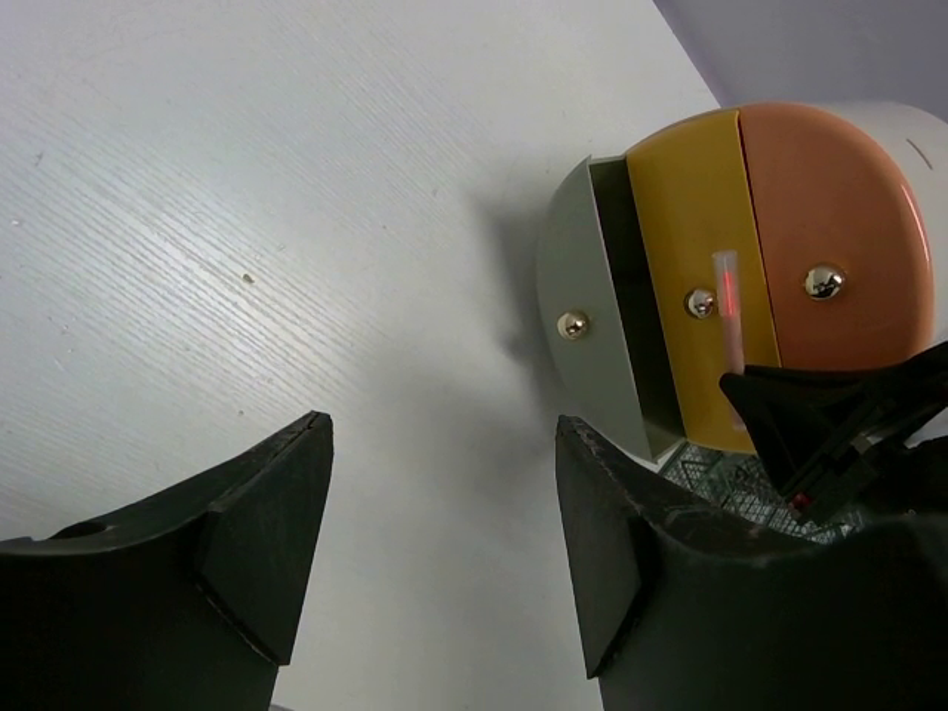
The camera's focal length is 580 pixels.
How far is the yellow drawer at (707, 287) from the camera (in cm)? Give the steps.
True size ≈ 22.3 cm
Endpoints: (679, 123), (735, 449)
Apparent size = √((735 - 679)² + (449 - 123)²) = 331 px
Distance from the camera = focal length × true size / apparent size = 580 × 22.3 / 331 = 39.1 cm
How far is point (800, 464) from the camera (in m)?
0.308
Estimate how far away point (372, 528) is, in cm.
39.0
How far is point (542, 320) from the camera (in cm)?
45.7
